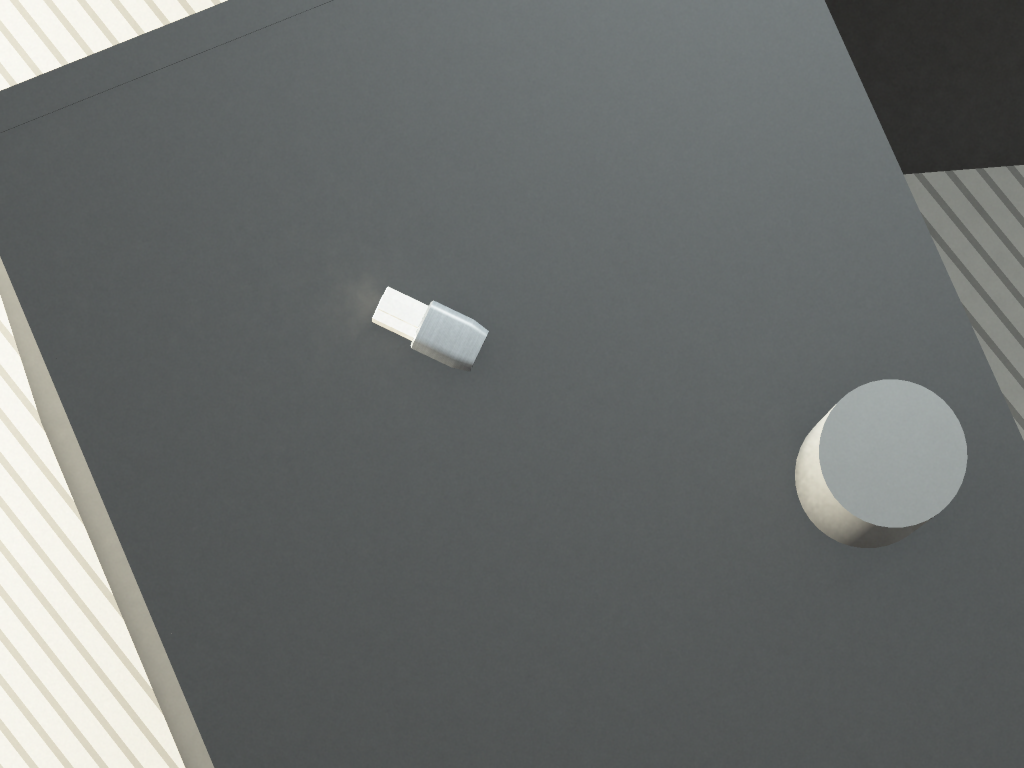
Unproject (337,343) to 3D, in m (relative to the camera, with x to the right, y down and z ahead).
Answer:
(-0.057, -0.013, 1.255)

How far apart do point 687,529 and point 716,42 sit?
164 millimetres

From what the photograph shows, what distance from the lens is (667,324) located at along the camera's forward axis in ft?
4.15

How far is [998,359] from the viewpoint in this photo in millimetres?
1898

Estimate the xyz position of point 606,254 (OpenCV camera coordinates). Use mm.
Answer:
(31, -43, 1267)

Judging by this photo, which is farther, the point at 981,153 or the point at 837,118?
the point at 981,153

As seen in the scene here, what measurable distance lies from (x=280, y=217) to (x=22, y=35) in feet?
2.17

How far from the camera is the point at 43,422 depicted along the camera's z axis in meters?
1.78

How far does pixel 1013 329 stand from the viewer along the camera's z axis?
1.90m

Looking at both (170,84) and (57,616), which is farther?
(57,616)

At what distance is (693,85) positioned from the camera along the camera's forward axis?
1.28m

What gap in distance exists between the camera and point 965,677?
1252 millimetres

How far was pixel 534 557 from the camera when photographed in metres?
1.25

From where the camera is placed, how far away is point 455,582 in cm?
124.5

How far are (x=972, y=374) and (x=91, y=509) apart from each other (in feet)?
1.28

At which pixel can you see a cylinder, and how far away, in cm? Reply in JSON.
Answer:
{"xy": [881, 463], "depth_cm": 120.8}

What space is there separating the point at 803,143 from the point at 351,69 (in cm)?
15.2

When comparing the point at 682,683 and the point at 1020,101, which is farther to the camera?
the point at 1020,101
